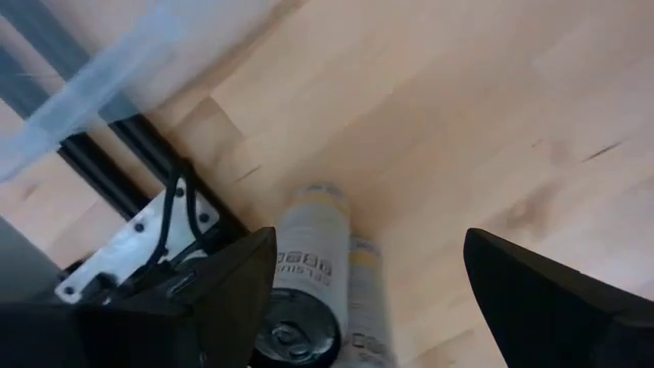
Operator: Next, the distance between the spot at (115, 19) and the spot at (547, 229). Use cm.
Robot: 42.2
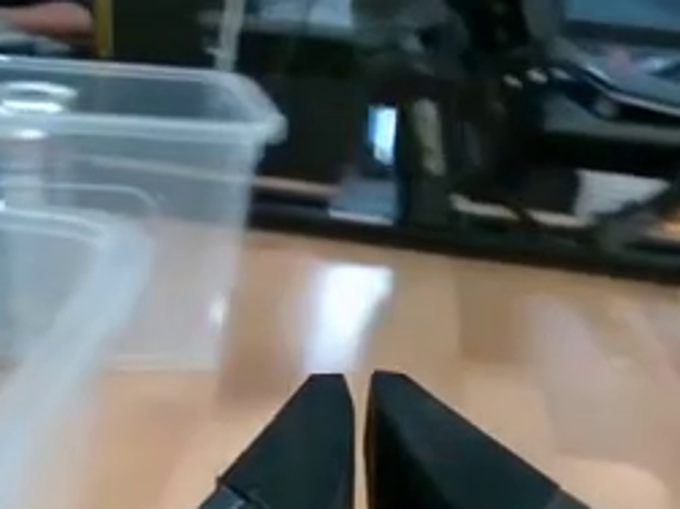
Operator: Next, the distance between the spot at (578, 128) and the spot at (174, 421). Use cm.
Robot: 38.3
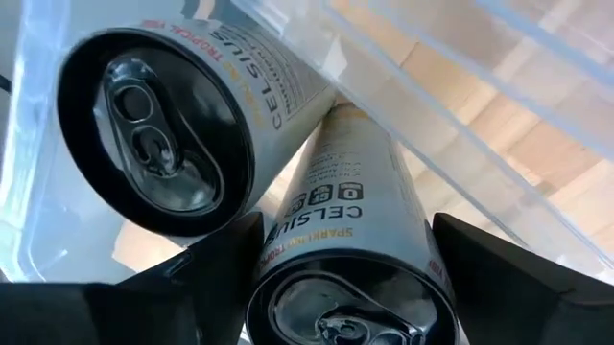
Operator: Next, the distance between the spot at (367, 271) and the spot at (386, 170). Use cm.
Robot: 4.8
